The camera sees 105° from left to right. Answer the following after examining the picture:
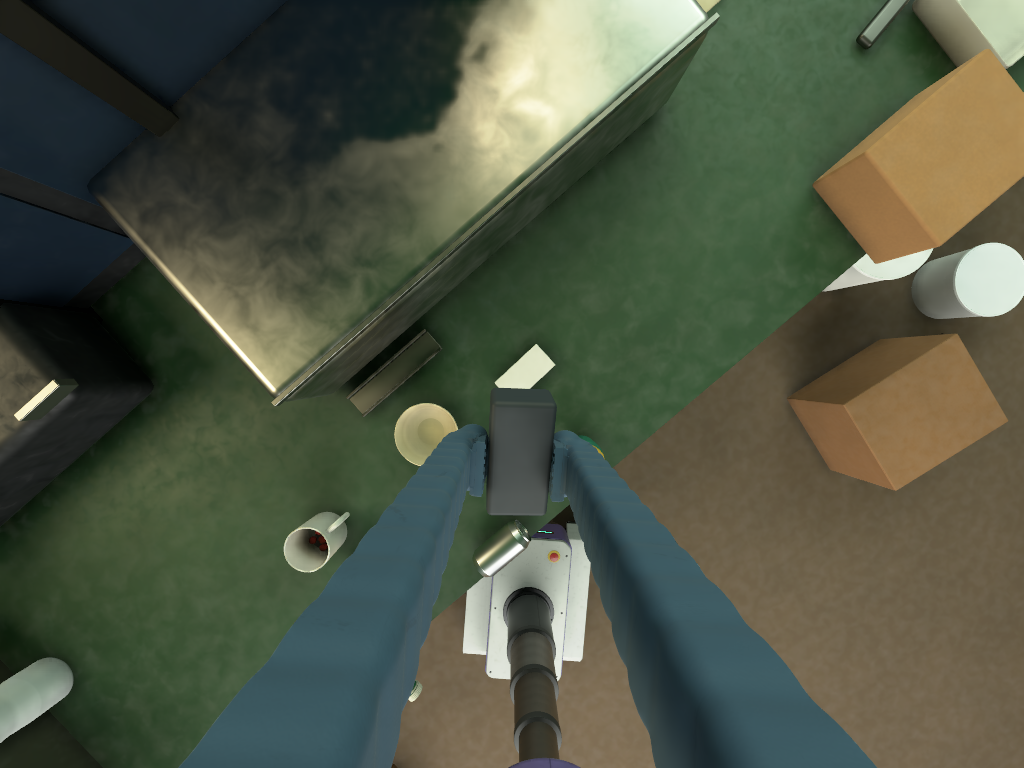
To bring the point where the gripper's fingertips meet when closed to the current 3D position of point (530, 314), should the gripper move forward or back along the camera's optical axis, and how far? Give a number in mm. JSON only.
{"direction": "forward", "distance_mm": 538}

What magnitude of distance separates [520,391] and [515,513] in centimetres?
9.0

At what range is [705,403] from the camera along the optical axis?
1.719 meters

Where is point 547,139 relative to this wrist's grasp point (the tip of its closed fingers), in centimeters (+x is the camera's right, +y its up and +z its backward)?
(5.2, 44.8, -32.7)

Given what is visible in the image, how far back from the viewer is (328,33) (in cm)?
61.6

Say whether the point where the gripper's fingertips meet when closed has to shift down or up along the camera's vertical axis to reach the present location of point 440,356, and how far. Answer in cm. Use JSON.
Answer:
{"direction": "up", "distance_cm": 11.7}

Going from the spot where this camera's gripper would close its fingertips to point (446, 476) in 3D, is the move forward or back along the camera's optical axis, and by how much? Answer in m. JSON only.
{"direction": "back", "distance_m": 0.109}

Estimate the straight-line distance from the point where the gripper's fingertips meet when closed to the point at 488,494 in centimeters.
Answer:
3.4

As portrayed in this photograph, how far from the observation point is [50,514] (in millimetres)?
850

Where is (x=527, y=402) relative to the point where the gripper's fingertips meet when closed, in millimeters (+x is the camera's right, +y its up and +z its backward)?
(6, 46, 34)

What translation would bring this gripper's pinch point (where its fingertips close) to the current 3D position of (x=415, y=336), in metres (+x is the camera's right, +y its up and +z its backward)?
(-0.205, 0.157, -0.517)

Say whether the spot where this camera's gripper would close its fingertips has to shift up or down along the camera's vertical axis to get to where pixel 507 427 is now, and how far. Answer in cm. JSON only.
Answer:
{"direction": "up", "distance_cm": 2.9}

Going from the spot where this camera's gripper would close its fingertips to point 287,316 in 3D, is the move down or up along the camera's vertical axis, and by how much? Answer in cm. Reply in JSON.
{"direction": "up", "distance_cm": 16.7}

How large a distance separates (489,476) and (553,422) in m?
0.060

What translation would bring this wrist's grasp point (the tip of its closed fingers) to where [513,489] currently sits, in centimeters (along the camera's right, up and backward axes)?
(-0.3, -1.7, 1.7)

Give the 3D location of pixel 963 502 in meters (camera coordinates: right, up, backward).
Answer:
(2.007, -0.527, -1.743)

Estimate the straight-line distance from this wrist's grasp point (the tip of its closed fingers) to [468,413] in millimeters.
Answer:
555

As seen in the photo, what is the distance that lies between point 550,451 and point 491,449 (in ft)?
0.135

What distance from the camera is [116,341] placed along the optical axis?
32.35 inches

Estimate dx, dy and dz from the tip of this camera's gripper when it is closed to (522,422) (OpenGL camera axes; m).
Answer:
(0.003, 0.032, 0.032)
